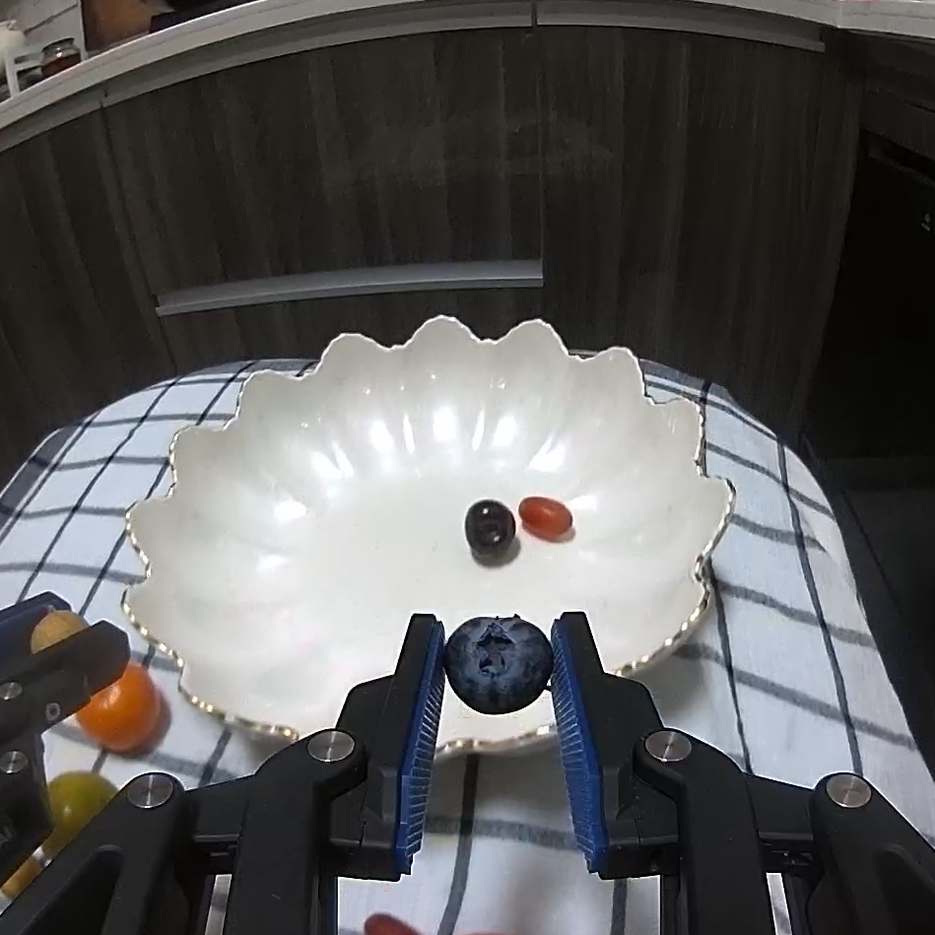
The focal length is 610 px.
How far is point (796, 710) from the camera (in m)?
0.23
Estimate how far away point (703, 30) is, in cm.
53.7
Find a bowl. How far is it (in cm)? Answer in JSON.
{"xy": [309, 519], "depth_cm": 33.9}
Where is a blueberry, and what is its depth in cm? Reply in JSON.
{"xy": [496, 657], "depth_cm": 10.4}
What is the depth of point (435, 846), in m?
0.20
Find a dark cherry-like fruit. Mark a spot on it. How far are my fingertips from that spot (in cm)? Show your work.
Where the fingertips would meet: at (503, 636), depth ≈ 12.9 cm
Dark cherry-like fruit: at (490, 524), depth ≈ 29.6 cm
Forward = object depth − fingertip depth = 29.6 − 12.9 = 16.7 cm
Right of the fingertips ≈ -0.5 cm
Down from the fingertips ≈ -1.0 cm
Straight-line distance = √(forward² + right² + down²) = √(16.7² + (-0.5)² + (-1.0)²) = 16.7 cm
